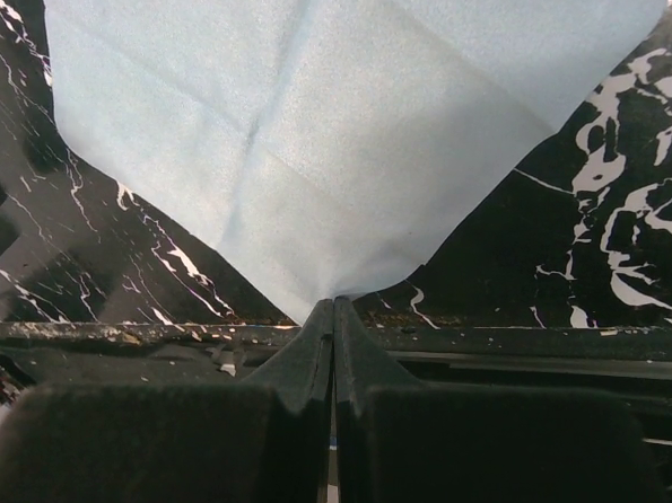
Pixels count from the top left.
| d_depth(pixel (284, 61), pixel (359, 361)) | 2.2 cm. |
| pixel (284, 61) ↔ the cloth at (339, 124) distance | 2.1 cm. |
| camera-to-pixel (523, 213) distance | 11.5 cm. |
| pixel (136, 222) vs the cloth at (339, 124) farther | Pixel (136, 222). |
